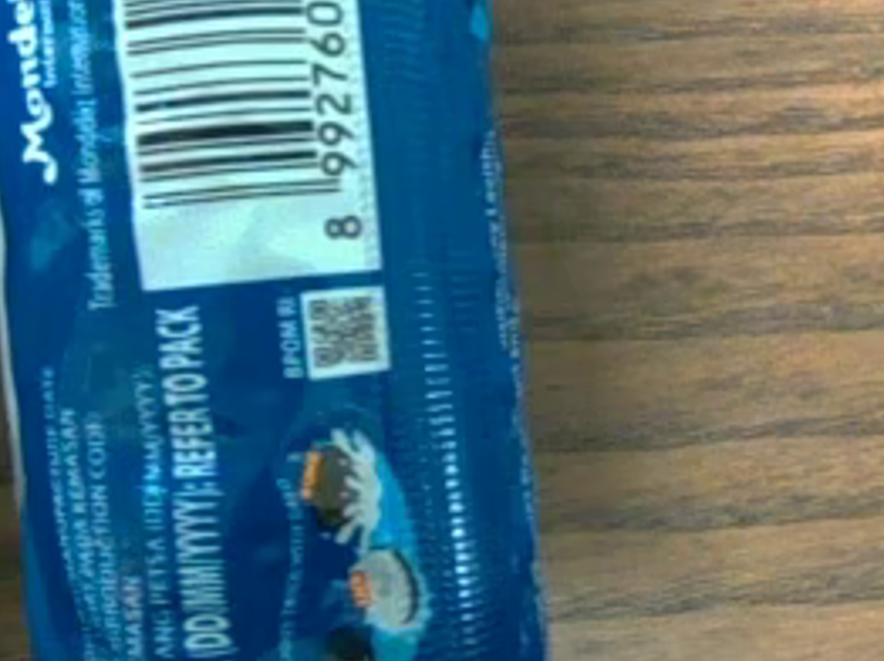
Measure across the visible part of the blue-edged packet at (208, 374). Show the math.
Real size ≈ 3.7 cm
Endpoints: (11, 394), (518, 344)
Size in pixels = √((518 - 11)² + (394 - 344)²) = 509 px
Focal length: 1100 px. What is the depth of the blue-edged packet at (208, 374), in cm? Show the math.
Distance from the camera = focal length × real size / size in pixels = 1100 × 3.7 / 509 = 8.0 cm
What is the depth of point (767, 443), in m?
0.131
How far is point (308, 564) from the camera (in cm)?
7.7
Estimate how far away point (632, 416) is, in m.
0.128
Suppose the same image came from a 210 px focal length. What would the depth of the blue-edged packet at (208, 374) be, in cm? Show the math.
Distance from the camera = focal length × real size / size in pixels = 210 × 3.7 / 509 = 1.5 cm
